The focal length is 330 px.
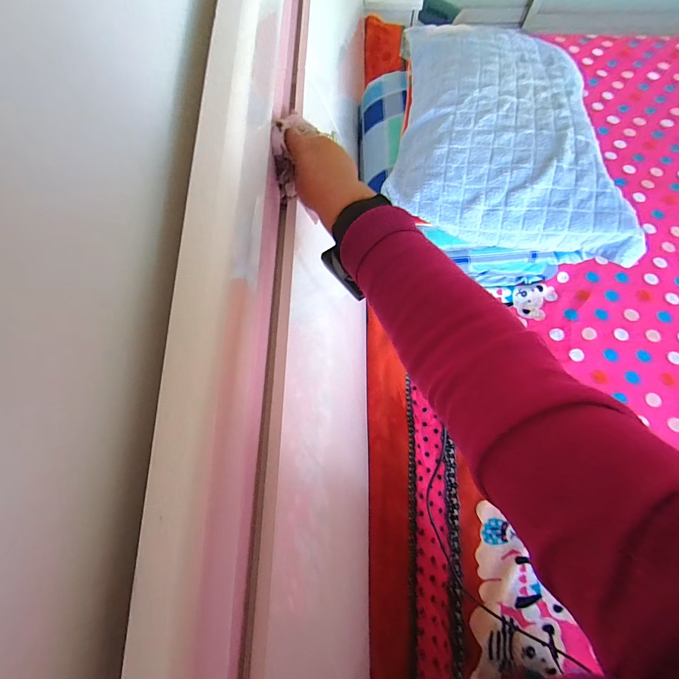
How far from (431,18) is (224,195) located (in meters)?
1.642

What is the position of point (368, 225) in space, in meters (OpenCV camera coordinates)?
(0.026, -0.103, 0.298)

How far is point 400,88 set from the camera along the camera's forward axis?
2.369 feet

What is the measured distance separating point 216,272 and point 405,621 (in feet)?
2.137

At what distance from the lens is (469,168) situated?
0.534m

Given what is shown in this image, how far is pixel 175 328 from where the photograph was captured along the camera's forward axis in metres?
0.211

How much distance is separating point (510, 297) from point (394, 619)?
2.246ft

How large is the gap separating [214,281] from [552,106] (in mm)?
662

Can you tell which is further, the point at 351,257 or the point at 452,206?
the point at 452,206

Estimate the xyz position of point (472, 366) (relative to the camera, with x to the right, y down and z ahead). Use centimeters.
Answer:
(8.7, 1.8, 21.6)

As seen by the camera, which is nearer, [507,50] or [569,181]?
[569,181]

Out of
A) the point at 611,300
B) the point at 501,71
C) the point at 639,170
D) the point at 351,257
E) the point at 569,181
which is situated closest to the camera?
the point at 351,257

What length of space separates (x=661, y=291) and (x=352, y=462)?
82.6 centimetres

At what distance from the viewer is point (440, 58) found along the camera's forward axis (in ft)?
2.009

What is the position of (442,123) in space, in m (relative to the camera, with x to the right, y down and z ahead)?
(0.174, -0.366, 0.559)

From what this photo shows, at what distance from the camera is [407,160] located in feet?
1.907

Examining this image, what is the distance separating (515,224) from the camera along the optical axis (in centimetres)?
52.5

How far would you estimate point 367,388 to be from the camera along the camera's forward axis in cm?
68.3

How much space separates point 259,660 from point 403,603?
36.6cm

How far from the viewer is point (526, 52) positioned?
0.629 metres

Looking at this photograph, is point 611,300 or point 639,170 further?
point 639,170

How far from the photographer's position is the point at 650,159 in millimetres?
900

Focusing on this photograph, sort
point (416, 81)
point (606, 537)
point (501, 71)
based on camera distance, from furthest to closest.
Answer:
point (416, 81) → point (501, 71) → point (606, 537)
